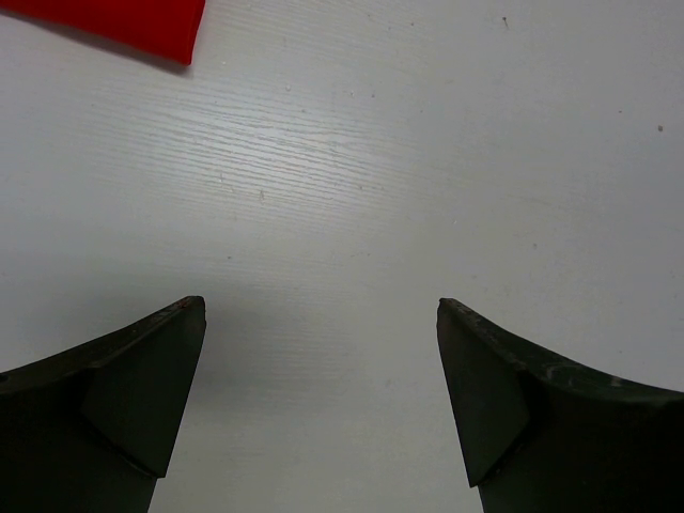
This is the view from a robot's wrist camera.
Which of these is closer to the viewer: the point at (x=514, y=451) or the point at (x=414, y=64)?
the point at (x=514, y=451)
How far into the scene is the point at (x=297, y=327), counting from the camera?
0.334 m
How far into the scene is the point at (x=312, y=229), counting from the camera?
0.329 m
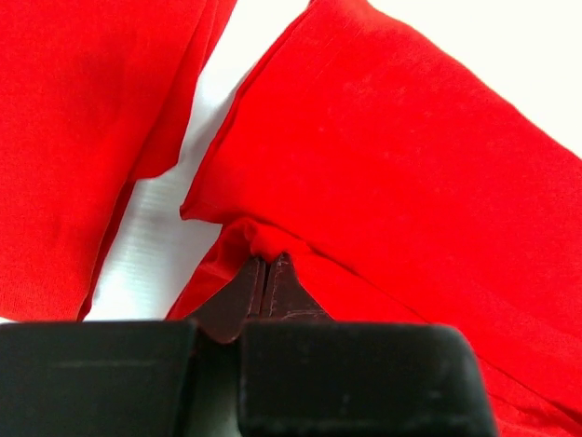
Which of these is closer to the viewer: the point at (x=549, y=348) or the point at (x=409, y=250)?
the point at (x=409, y=250)
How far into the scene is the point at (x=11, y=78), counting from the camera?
0.134 m
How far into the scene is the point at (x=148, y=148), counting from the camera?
0.155 m
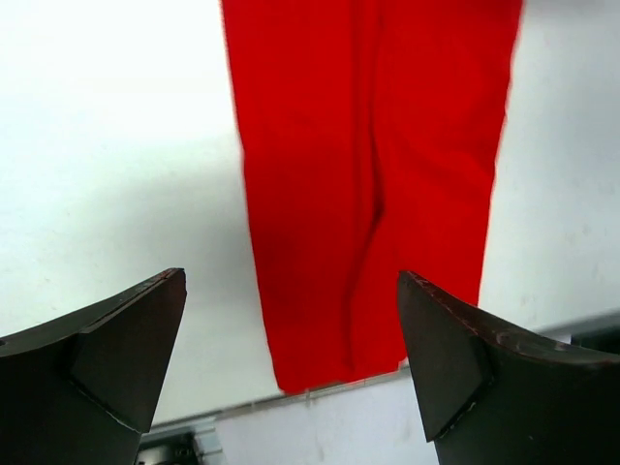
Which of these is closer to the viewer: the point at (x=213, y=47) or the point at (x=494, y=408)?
the point at (x=494, y=408)
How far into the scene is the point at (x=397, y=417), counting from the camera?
0.398 m
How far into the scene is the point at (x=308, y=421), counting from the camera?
0.379 m
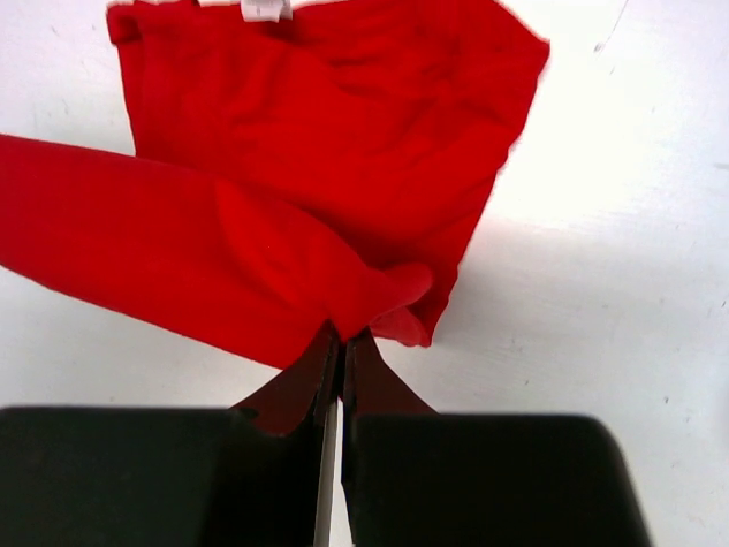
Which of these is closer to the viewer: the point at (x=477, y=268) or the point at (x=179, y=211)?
the point at (x=179, y=211)
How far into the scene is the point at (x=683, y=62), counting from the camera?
0.242 m
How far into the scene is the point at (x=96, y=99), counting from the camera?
0.343 m
